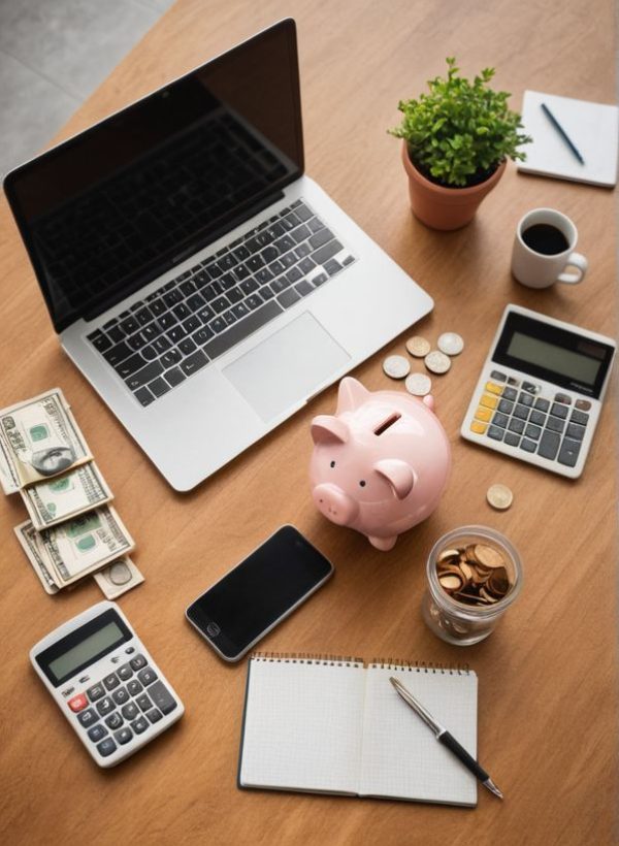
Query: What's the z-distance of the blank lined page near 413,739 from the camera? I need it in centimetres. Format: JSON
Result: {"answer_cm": 122}
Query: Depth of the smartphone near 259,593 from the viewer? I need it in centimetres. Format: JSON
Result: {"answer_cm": 127}
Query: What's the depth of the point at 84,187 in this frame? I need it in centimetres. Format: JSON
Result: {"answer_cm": 124}
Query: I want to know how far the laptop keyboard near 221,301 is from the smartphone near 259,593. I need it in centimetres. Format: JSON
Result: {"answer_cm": 31}
